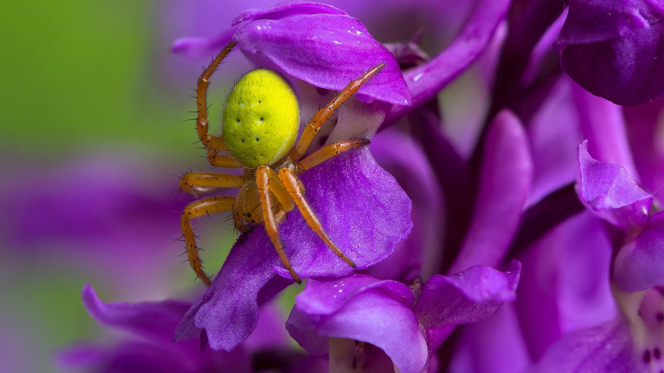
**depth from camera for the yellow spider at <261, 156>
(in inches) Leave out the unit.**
1.9

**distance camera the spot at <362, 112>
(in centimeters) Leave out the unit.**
4.4

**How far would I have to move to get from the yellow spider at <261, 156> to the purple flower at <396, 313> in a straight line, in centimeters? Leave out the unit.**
1.1

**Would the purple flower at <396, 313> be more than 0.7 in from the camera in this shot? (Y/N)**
Y

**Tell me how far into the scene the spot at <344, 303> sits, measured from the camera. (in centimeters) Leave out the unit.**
3.9

